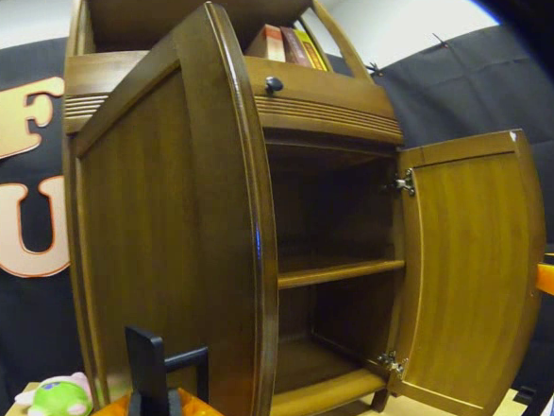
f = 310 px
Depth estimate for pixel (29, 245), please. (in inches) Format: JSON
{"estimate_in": 23.7}
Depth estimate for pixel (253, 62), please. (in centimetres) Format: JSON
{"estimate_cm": 38.5}
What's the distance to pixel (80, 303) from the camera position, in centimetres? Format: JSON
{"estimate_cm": 28.7}
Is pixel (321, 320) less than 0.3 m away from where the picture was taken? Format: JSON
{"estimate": false}
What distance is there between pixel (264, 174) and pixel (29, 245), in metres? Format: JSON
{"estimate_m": 0.800}
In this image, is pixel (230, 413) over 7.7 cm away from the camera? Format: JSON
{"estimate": true}
